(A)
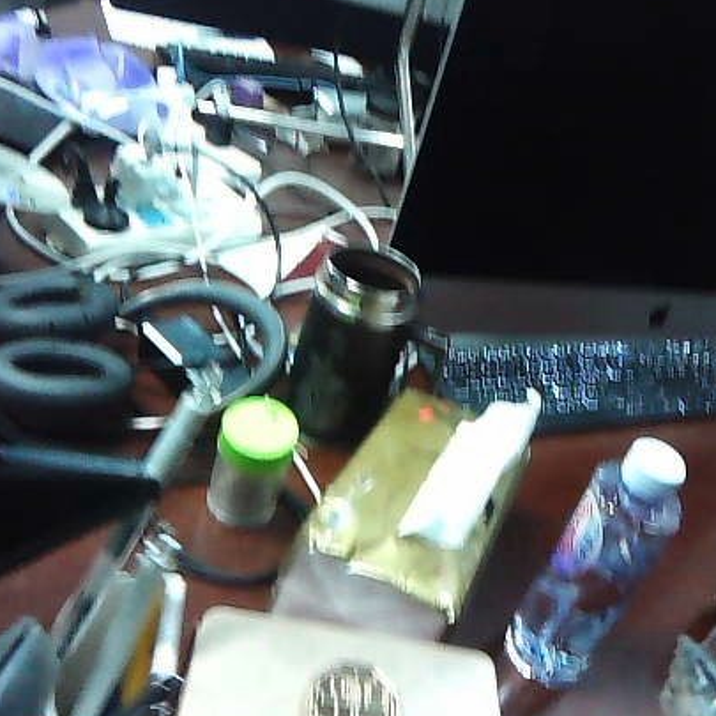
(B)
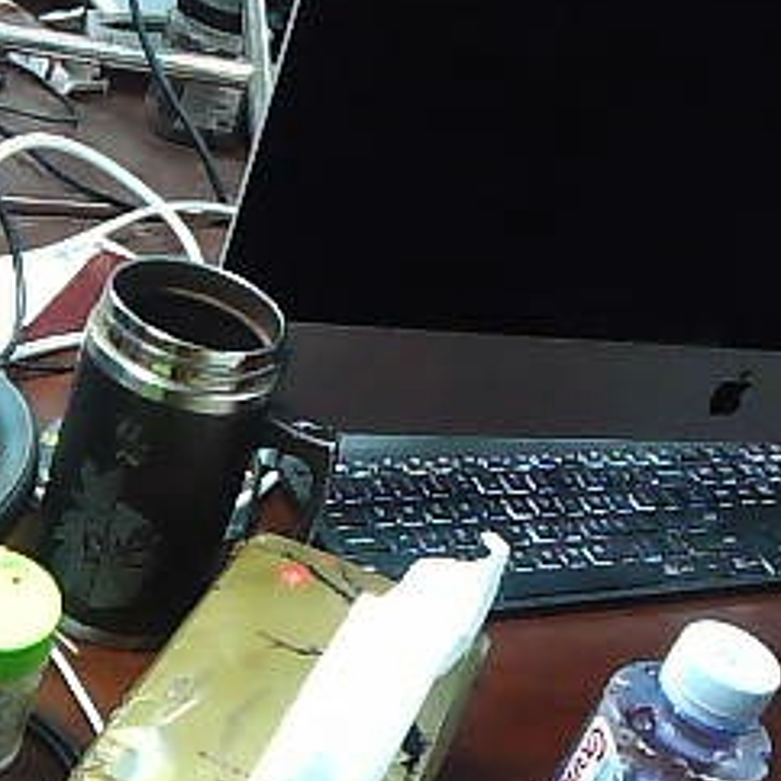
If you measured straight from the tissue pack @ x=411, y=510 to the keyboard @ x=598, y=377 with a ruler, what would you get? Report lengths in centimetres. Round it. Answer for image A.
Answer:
43
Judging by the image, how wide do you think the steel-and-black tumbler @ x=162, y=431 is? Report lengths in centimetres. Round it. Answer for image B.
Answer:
8
